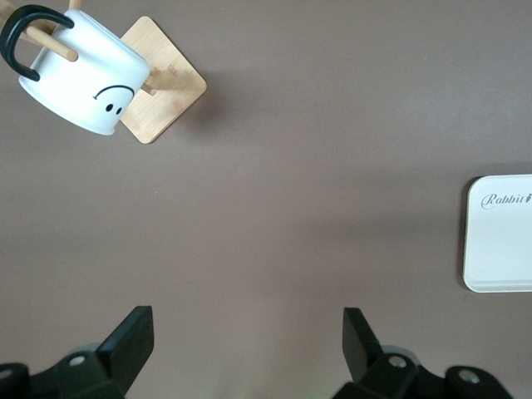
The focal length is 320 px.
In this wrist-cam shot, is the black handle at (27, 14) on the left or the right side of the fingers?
The black handle at (27, 14)? left.

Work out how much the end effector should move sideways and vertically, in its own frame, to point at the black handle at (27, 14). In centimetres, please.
Shift 18.5 cm to the left and 20.5 cm up.

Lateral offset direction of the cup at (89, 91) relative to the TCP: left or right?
Left, that's it.

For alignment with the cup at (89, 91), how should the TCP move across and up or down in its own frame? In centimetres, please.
The in-plane displacement from the gripper axis to the cup at (89, 91) amounts to 16.0 cm to the left and 15.6 cm up.

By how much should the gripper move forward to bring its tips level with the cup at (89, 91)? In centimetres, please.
It's 15.2 cm.

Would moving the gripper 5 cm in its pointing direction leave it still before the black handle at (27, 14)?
yes

